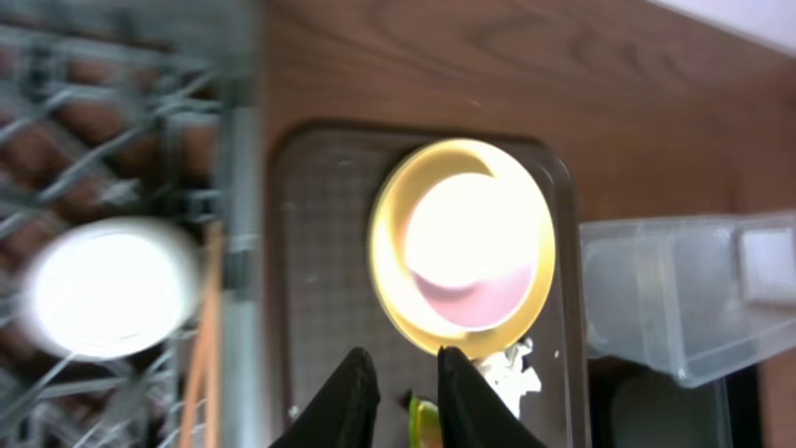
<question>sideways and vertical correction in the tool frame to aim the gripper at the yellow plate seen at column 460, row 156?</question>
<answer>right 51 mm, down 28 mm</answer>
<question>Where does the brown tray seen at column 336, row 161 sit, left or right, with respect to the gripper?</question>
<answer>left</answer>
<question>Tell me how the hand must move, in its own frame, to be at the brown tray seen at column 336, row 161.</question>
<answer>left 50 mm, down 22 mm, forward 235 mm</answer>
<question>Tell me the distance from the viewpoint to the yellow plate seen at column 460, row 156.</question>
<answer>348 mm</answer>
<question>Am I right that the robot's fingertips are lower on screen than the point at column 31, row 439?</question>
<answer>nope</answer>
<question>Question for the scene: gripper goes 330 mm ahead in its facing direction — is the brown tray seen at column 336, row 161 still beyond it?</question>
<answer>nope</answer>
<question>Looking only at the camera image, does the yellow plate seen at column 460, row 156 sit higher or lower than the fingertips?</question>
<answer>higher</answer>
